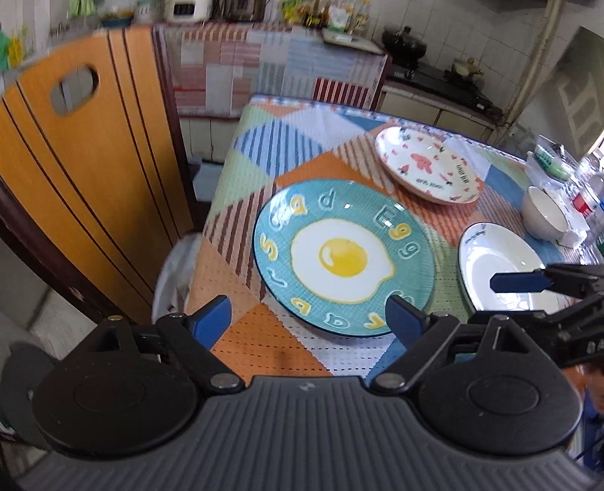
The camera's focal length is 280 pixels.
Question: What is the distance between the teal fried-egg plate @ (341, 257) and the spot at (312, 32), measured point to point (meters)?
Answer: roughly 1.248 meters

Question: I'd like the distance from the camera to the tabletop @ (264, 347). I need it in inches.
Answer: roughly 9.2 inches

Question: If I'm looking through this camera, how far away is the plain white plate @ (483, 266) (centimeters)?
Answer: roughly 31.1 centimeters

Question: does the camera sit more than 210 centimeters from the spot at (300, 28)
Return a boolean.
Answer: false

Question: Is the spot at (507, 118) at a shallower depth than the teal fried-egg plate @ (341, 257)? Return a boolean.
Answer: false

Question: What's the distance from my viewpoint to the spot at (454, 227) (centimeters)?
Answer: roughly 37.8 centimeters

